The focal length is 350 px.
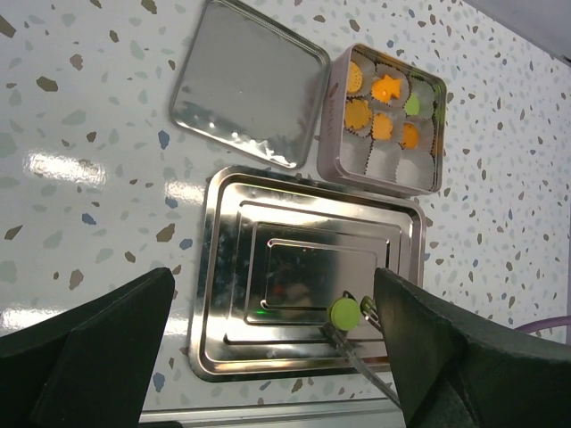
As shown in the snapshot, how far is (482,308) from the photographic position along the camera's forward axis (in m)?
0.62

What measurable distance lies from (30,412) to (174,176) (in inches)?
14.08

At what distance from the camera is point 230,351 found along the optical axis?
0.42 meters

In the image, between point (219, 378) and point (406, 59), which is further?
point (406, 59)

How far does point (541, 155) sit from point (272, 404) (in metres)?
0.72

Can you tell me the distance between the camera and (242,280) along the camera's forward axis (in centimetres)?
43.0

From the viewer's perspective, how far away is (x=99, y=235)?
1.204ft

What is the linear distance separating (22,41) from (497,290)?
0.78m

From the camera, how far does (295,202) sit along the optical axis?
1.533 ft

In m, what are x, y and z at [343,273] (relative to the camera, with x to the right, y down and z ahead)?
(0.075, 0.080, 0.495)

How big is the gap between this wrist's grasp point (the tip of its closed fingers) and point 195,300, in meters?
0.28

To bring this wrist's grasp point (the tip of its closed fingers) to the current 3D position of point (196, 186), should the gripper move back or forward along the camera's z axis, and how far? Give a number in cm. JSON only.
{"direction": "forward", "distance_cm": 26.6}

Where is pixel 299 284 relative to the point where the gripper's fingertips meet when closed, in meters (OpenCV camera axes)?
(0.019, 0.066, 0.315)

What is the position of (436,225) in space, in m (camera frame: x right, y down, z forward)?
(0.243, 0.014, 0.580)

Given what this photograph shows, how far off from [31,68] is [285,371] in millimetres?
441

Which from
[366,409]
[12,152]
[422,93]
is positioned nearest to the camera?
[12,152]

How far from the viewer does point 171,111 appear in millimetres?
404

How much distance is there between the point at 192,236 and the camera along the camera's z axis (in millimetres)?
408

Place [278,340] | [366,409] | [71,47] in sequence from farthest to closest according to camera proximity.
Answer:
[366,409], [278,340], [71,47]

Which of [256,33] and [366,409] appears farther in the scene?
[366,409]

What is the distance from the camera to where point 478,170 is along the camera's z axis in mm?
633

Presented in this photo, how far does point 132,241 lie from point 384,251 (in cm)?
34.9

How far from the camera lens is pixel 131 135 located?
38.6 cm

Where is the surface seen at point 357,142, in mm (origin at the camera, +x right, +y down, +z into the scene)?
(92, -104, 483)

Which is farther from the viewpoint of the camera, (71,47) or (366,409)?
(366,409)

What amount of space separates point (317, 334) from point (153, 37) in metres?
0.42

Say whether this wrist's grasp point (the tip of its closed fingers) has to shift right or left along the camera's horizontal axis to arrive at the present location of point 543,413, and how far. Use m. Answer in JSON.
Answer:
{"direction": "right", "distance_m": 0.049}
